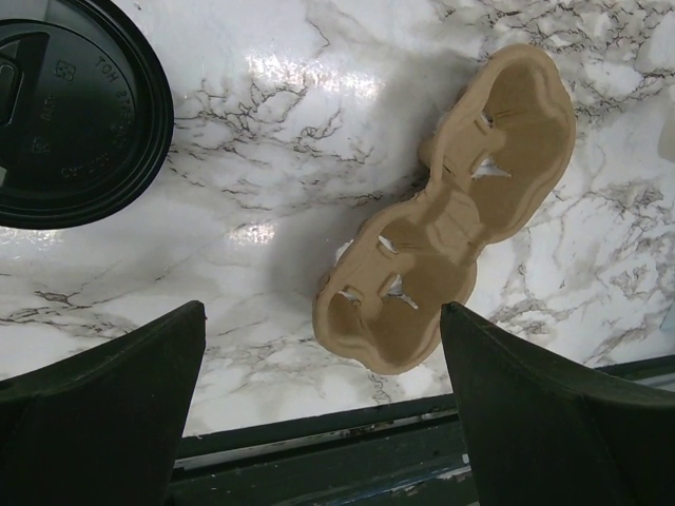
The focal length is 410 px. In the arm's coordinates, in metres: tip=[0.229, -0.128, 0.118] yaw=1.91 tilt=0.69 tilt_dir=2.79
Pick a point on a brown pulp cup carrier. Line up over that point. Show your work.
Brown pulp cup carrier: pixel (408, 264)
Spot straight below the gripper: (242, 232)
Error right in the picture: about 0.116 m
Error up in the picture: about -0.039 m
Picture right, in the arm's axes = (cos(yaw), sin(yaw)) = (cos(1.91), sin(1.91)) = (-0.333, 0.943)
Picture up, in the arm's axes = (-sin(yaw), cos(yaw)) = (-0.943, -0.333)
Move = error right * picture right + error up * picture up = 0.116 * (-0.333, 0.943) + (-0.039) * (-0.943, -0.333) = (-0.002, 0.122) m
Target = tip + move = (0.229, -0.128) + (-0.002, 0.122) = (0.227, -0.006) m
Distance to move = sqrt((-0.002)^2 + 0.122^2) = 0.122 m
Lined up before the move (within 0.02 m)? 0.122 >= 0.02, so no
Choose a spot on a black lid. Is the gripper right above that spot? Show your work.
Black lid: pixel (88, 108)
Spot straight below the gripper: (242, 232)
Error right in the picture: about -0.064 m
Error up in the picture: about 0.068 m
Picture right, in the arm's axes = (cos(yaw), sin(yaw)) = (cos(1.91), sin(1.91)) = (-0.333, 0.943)
Picture up, in the arm's axes = (-sin(yaw), cos(yaw)) = (-0.943, -0.333)
Move = error right * picture right + error up * picture up = -0.064 * (-0.333, 0.943) + 0.068 * (-0.943, -0.333) = (-0.043, -0.083) m
Target = tip + move = (0.229, -0.128) + (-0.043, -0.083) = (0.186, -0.211) m
Distance to move = sqrt((-0.043)^2 + (-0.083)^2) = 0.093 m
Lined up (within 0.02 m)? 0.093 >= 0.02, so no
